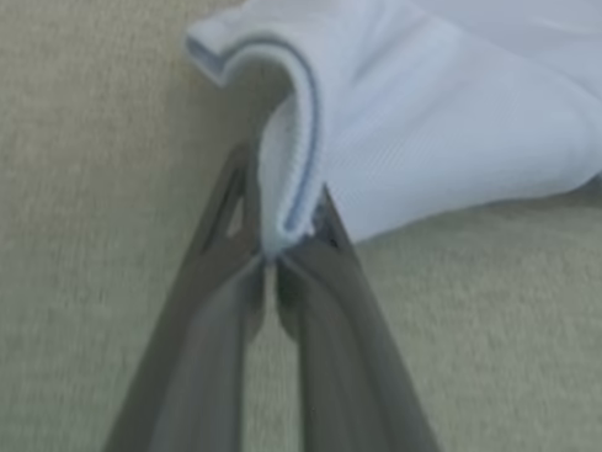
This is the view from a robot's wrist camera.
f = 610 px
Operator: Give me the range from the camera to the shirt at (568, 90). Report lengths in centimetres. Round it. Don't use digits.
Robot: eighteen centimetres
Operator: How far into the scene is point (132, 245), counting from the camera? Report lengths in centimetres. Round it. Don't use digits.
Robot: seventeen centimetres
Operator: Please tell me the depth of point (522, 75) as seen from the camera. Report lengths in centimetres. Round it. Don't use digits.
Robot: seventeen centimetres
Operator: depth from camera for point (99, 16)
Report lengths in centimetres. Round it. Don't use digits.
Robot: twenty-one centimetres
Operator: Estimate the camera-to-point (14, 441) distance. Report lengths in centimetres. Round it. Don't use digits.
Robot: fourteen centimetres
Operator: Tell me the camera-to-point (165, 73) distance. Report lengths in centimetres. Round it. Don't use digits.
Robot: twenty centimetres
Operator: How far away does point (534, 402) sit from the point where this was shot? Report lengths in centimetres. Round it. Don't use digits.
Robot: eighteen centimetres
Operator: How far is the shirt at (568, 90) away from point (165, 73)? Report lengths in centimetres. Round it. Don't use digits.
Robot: thirteen centimetres
